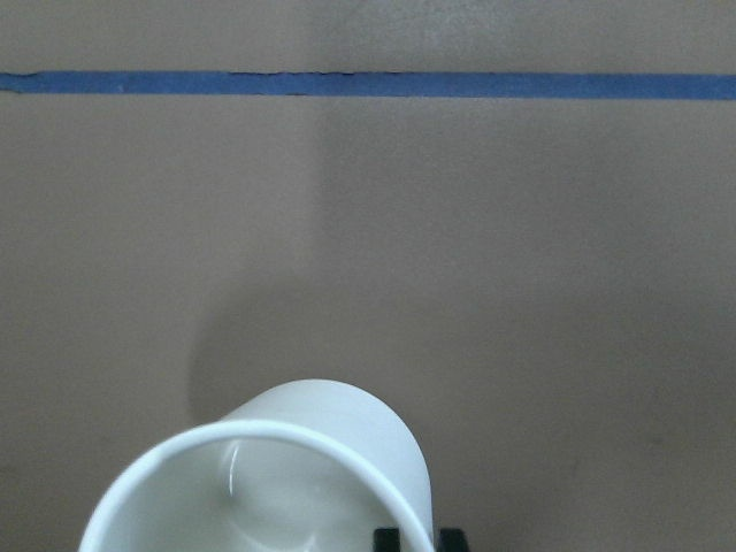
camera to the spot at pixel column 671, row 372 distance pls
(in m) roughly 0.205 m
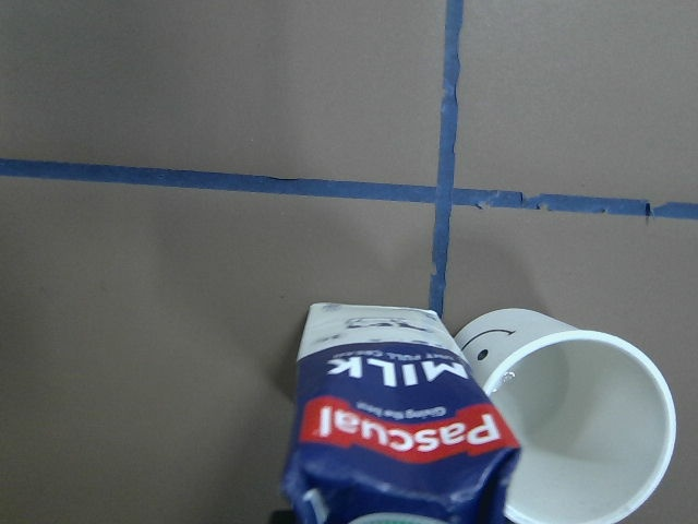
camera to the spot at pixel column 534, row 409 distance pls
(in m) roughly 0.315 m
